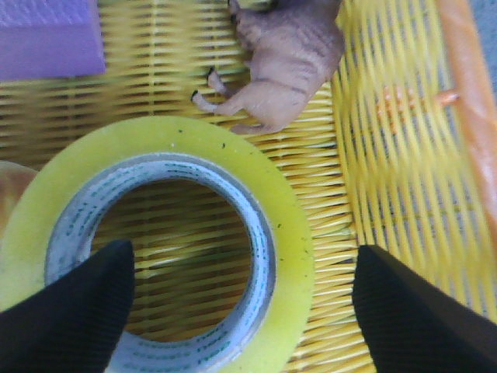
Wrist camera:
[request] If the yellow basket located at <388, 163> stays put, which way does the tan toy animal go to reach it, right or left?
[reply] Right.
[request] Moving the gripper 4 cm ahead, are its fingertips carried past the yellow basket located at <388, 163>? (yes/no)
[reply] No.
[request] Would you say the purple cube located at <49, 35> is to the left of my fingertips? (yes/no)
[reply] Yes.
[request] In the photo, which way is toward the tan toy animal for the gripper, vertically speaking?
[reply] Up.
[request] If the purple cube located at <49, 35> is your reference, is the yellow basket located at <388, 163> up or down in this image?
[reply] Down.
[request] gripper goes 7.7 cm forward, fingertips short of the purple cube located at <49, 35>? (yes/no)
[reply] No.
[request] Moving 4 cm along the pointing direction, do the gripper's fingertips overshoot the tape? (yes/no)
[reply] No.
[request] Which side of the yellow basket located at <388, 163> is the tape on in the image, left or right?
[reply] Left.
